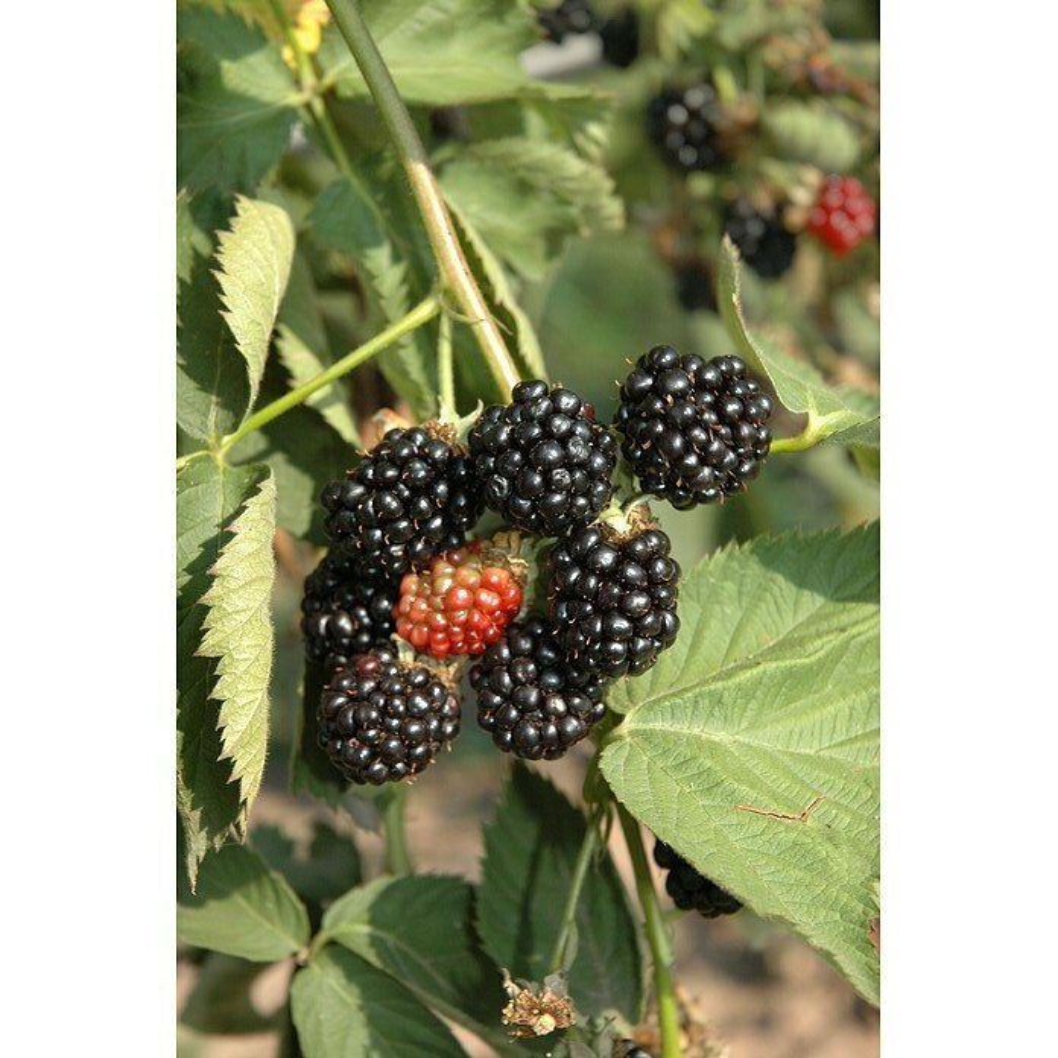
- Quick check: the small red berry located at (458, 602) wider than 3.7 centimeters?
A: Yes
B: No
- B
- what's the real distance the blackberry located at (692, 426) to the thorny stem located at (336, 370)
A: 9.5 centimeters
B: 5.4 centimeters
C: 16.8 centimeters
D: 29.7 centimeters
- B
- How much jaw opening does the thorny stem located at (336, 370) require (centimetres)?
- 0.2 centimeters
